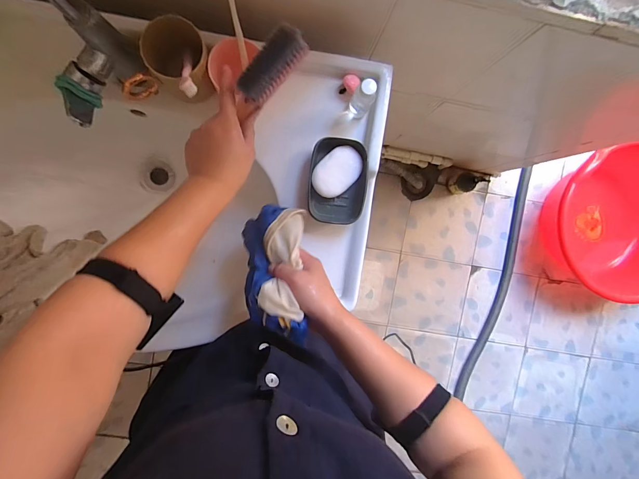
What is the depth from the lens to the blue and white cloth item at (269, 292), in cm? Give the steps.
Edges: (273, 205), (275, 331)
Real size across the line of sight ≈ 17.0 cm
Apparent size = √((275 - 273)² + (331 - 205)²) = 126 px
Focal length ≈ 340 px
Depth = focal length × real size / apparent size = 340 × 17.0 / 126 = 45.9 cm
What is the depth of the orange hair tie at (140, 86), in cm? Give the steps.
Edges: (122, 86), (158, 86)
Real size across the line of sight ≈ 5.1 cm
Apparent size = 158 - 122 = 36 px
Depth = focal length × real size / apparent size = 340 × 5.1 / 36 = 48.2 cm
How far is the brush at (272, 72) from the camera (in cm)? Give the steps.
Edges: (302, 36), (239, 113)
Real size across the line of sight ≈ 11.7 cm
Apparent size = √((302 - 239)² + (113 - 36)²) = 99 px
Depth = focal length × real size / apparent size = 340 × 11.7 / 99 = 40.2 cm
